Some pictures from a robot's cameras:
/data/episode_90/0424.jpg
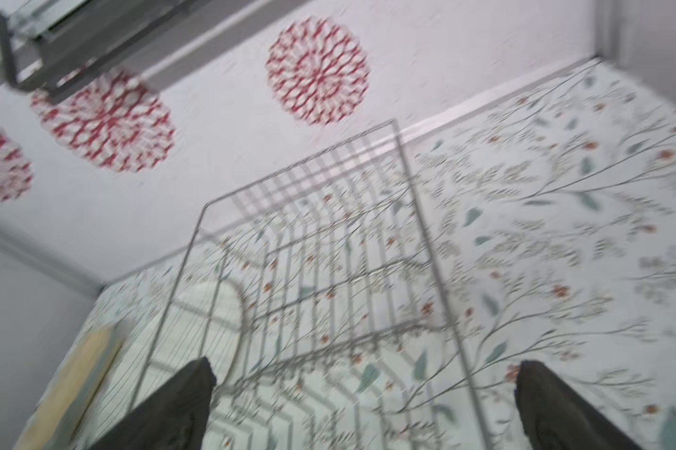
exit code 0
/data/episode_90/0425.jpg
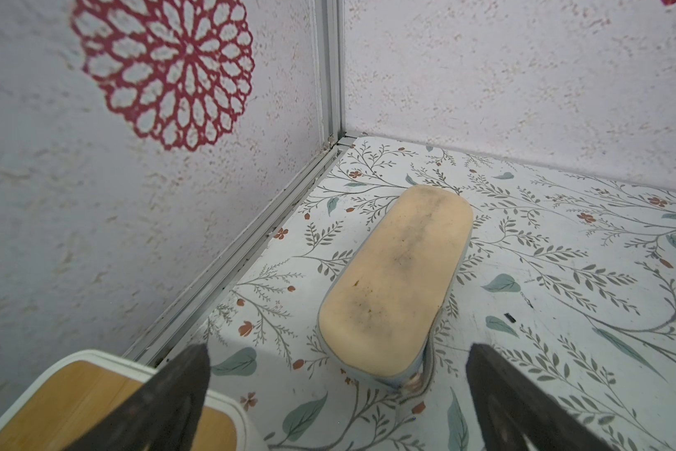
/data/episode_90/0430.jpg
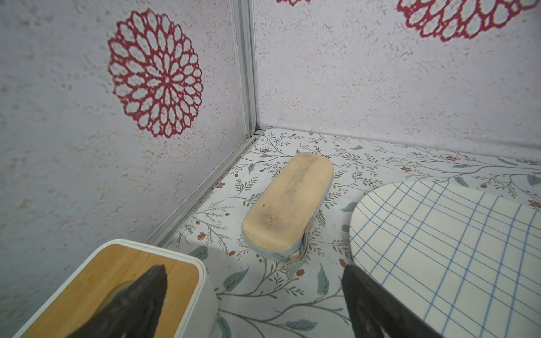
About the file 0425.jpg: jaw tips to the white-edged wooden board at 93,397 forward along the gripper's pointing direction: 0.9 inches.
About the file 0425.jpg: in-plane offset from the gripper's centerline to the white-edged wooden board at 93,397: 4.7 inches to the left, then 2.2 inches down.
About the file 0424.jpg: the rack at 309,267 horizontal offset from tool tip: 3.4 inches to the left.
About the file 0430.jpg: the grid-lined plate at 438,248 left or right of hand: Right.
